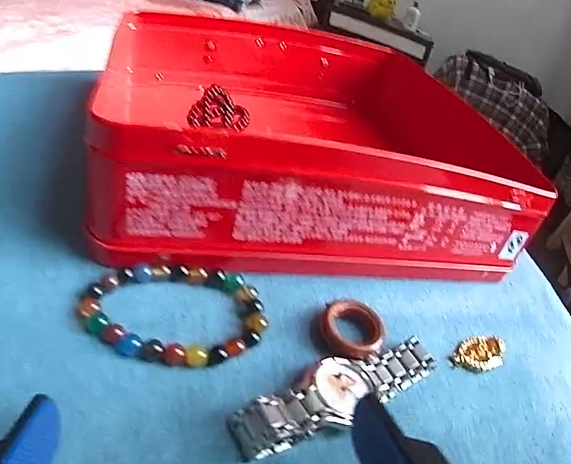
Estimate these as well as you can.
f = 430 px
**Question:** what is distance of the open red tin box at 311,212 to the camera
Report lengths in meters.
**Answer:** ~0.178m.

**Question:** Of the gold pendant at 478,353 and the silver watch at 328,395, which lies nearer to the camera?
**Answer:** The silver watch.

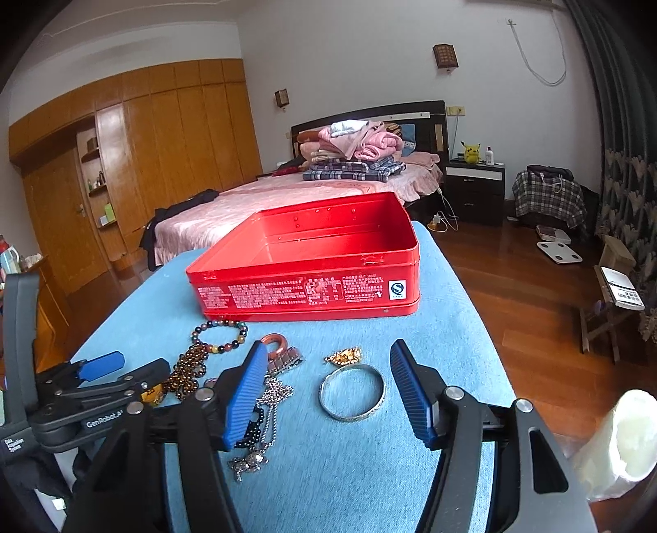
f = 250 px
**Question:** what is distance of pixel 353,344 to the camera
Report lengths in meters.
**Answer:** ~0.212m.

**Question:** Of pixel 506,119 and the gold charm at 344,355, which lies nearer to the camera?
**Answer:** The gold charm at 344,355.

